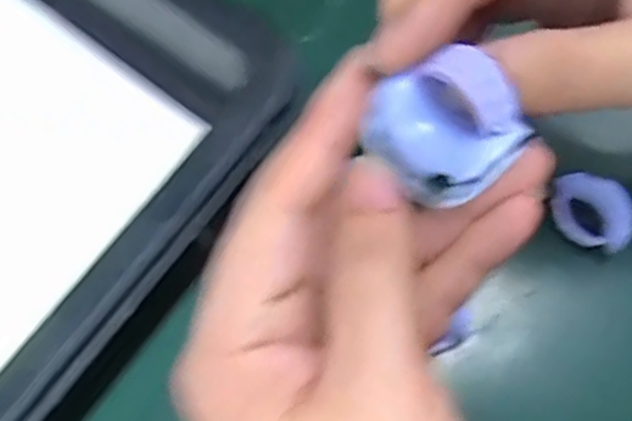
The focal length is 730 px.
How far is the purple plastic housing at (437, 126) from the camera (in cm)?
19.9
